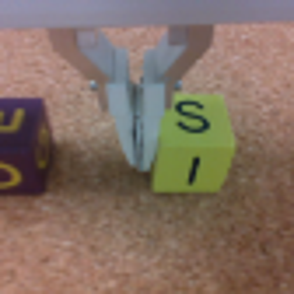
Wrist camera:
What would the yellow block at [197, 145] measure tip to tip? Measure in metres. A rough figure will do.
About 0.04 meters, I think.
Would the yellow block at [197, 145] go between two walls 0.02 meters apart?
nope
Range to the purple block at [26, 141]? Measure in metres. A rough figure will do.
Close to 0.16 meters.
